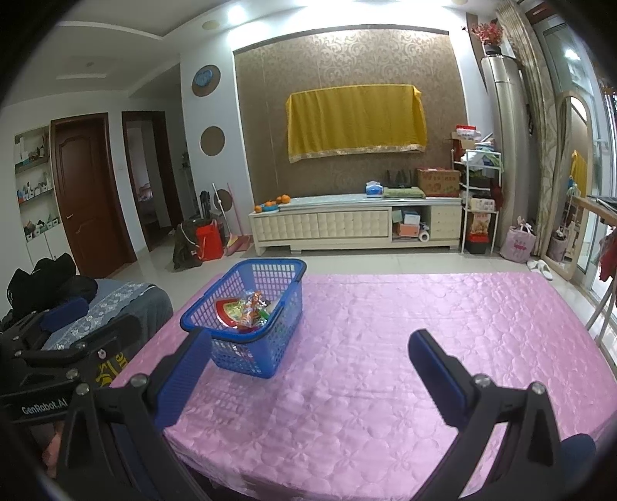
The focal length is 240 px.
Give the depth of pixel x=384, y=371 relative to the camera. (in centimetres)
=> That's 36.0 cm.
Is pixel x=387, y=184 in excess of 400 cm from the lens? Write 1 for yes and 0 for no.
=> 0
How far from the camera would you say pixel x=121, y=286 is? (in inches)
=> It's 31.7 in away.
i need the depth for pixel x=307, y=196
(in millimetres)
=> It's about 2116 mm away.
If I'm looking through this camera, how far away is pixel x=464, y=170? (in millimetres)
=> 1409 mm.
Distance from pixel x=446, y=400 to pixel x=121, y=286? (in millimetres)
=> My estimate is 1155 mm.
